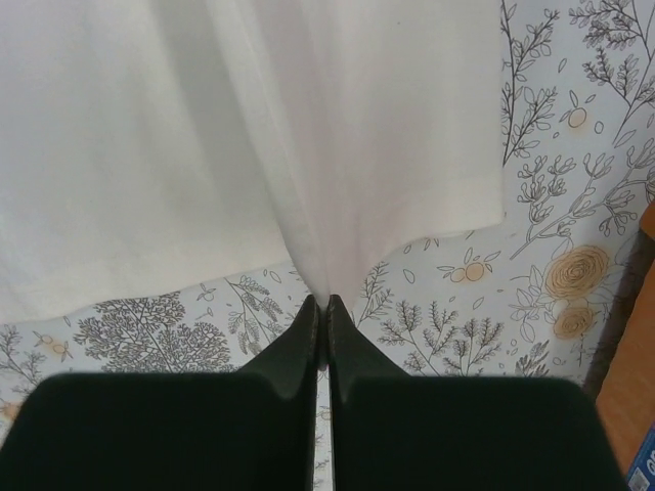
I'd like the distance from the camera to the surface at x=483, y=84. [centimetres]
18.0 cm or so.
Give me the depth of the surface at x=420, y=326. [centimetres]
25.1 cm from the camera.
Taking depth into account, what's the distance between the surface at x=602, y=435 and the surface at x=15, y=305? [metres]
0.268 m
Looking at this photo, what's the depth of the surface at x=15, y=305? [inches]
The camera is 8.6 in from the surface at x=15, y=305.
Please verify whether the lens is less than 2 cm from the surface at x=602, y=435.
No.
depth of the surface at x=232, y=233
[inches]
It's 8.2 in away.
